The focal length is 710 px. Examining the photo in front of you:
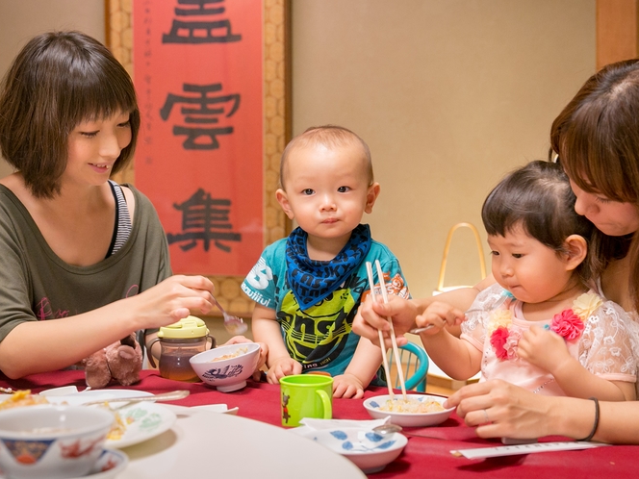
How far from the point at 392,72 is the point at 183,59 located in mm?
1112

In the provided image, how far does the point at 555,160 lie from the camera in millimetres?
1697

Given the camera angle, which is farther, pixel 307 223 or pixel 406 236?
pixel 406 236

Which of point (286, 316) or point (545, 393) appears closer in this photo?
point (545, 393)

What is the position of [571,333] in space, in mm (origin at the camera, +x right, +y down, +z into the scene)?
(487, 181, 1358)

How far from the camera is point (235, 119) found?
12.2ft

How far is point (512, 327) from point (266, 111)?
2469 millimetres

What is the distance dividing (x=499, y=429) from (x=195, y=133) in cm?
300

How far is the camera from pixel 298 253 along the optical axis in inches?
73.9

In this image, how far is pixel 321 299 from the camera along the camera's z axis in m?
1.81

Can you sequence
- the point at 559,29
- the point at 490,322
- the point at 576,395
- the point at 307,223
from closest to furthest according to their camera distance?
the point at 576,395 < the point at 490,322 < the point at 307,223 < the point at 559,29

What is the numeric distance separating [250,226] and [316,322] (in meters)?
1.98

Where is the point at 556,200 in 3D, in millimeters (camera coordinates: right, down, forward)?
(481, -79, 1425)

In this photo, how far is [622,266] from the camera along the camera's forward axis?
4.79ft

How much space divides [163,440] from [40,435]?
0.30 metres

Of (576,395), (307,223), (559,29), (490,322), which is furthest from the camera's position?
(559,29)

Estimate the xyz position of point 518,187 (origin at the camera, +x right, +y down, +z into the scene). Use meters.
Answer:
(0.41, -0.11, 1.46)

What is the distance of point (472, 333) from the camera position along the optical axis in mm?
1589

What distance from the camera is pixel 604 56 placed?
3085mm

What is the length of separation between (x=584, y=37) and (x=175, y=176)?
2.20 m

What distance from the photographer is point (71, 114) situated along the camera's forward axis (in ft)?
5.65

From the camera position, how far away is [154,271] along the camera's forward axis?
1986 mm

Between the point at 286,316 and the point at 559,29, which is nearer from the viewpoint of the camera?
the point at 286,316
